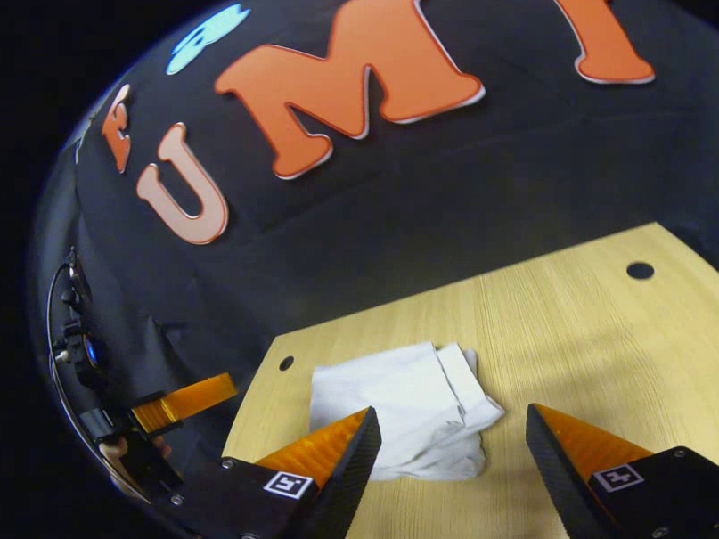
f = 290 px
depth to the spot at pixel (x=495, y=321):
0.44 m
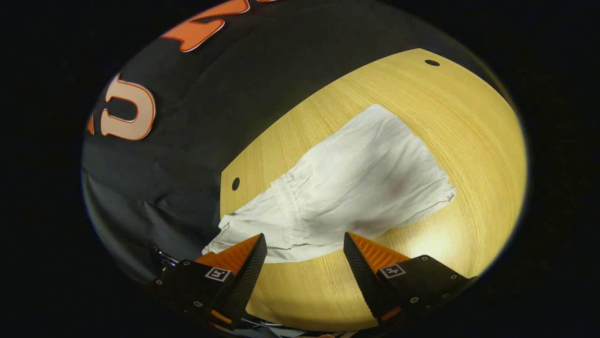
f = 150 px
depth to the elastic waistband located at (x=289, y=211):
0.28 m
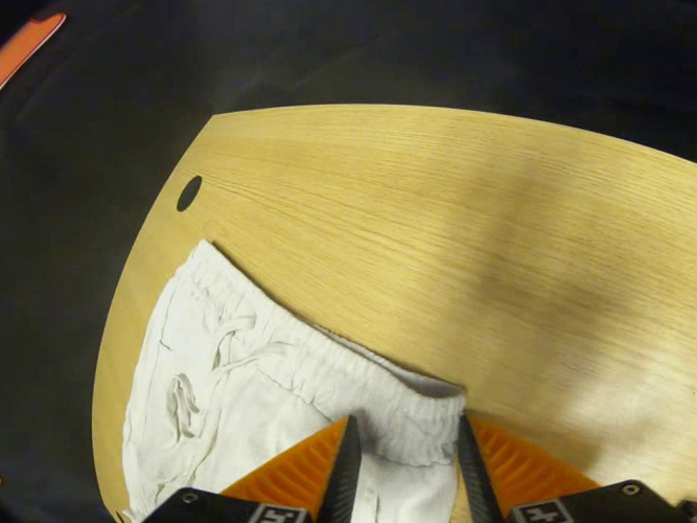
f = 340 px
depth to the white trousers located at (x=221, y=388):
0.23 m
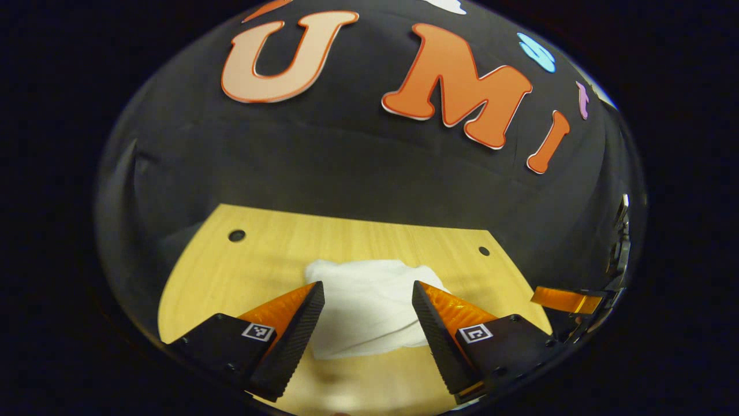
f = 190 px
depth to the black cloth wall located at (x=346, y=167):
0.38 m
